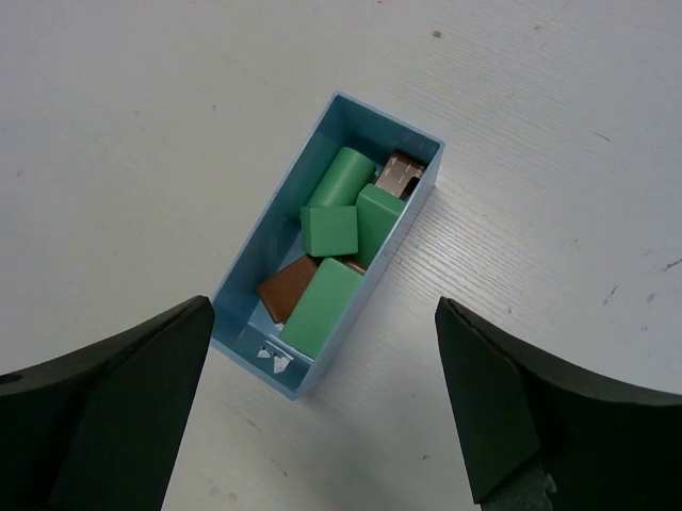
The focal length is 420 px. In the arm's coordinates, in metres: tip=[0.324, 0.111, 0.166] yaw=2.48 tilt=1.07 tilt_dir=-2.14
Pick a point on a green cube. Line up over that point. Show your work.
Green cube: pixel (379, 210)
Spot straight below the gripper: (366, 322)
Gap right in the image ≈ 0.014 m
Gap up in the image ≈ 0.064 m
Image right, in the arm's axes = (cos(yaw), sin(yaw)) = (cos(2.48), sin(2.48)) = (-0.789, 0.614)
Image up, in the arm's axes = (-sin(yaw), cos(yaw)) = (-0.614, -0.789)
Move = gap right * image right + gap up * image up = 0.014 * (-0.789, 0.614) + 0.064 * (-0.614, -0.789) = (-0.050, -0.042) m
Goal = tip + move = (0.324, 0.111) + (-0.050, -0.042) = (0.274, 0.069) m
Length of the move = sqrt((-0.050)^2 + (-0.042)^2) = 0.065 m
Lined up before the move (within 0.02 m)? 0.065 >= 0.02, so no
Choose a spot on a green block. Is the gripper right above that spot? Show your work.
Green block: pixel (318, 311)
Spot straight below the gripper: (366, 322)
Gap right in the image ≈ -0.026 m
Gap up in the image ≈ 0.005 m
Image right, in the arm's axes = (cos(yaw), sin(yaw)) = (cos(2.48), sin(2.48)) = (-0.789, 0.614)
Image up, in the arm's axes = (-sin(yaw), cos(yaw)) = (-0.614, -0.789)
Move = gap right * image right + gap up * image up = -0.026 * (-0.789, 0.614) + 0.005 * (-0.614, -0.789) = (0.017, -0.020) m
Goal = tip + move = (0.324, 0.111) + (0.017, -0.020) = (0.341, 0.091) m
Length of the move = sqrt(0.017^2 + (-0.020)^2) = 0.026 m
Lined up (within 0.02 m)? 0.026 >= 0.02, so no
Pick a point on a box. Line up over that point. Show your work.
Box: pixel (245, 330)
Spot straight below the gripper: (366, 322)
Gap right in the image ≈ -0.087 m
Gap up in the image ≈ -0.007 m
Image right, in the arm's axes = (cos(yaw), sin(yaw)) = (cos(2.48), sin(2.48)) = (-0.789, 0.614)
Image up, in the arm's axes = (-sin(yaw), cos(yaw)) = (-0.614, -0.789)
Move = gap right * image right + gap up * image up = -0.087 * (-0.789, 0.614) + (-0.007) * (-0.614, -0.789) = (0.073, -0.048) m
Goal = tip + move = (0.324, 0.111) + (0.073, -0.048) = (0.397, 0.063) m
Length of the move = sqrt(0.073^2 + (-0.048)^2) = 0.087 m
Lined up before the move (within 0.02 m)? 0.087 >= 0.02, so no
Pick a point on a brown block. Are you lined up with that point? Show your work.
Brown block: pixel (280, 292)
Spot straight below the gripper: (366, 322)
Gap right in the image ≈ -0.055 m
Gap up in the image ≈ 0.019 m
Image right, in the arm's axes = (cos(yaw), sin(yaw)) = (cos(2.48), sin(2.48)) = (-0.789, 0.614)
Image up, in the arm's axes = (-sin(yaw), cos(yaw)) = (-0.614, -0.789)
Move = gap right * image right + gap up * image up = -0.055 * (-0.789, 0.614) + 0.019 * (-0.614, -0.789) = (0.032, -0.049) m
Goal = tip + move = (0.324, 0.111) + (0.032, -0.049) = (0.356, 0.062) m
Length of the move = sqrt(0.032^2 + (-0.049)^2) = 0.059 m
Lined up (within 0.02 m)? 0.059 >= 0.02, so no
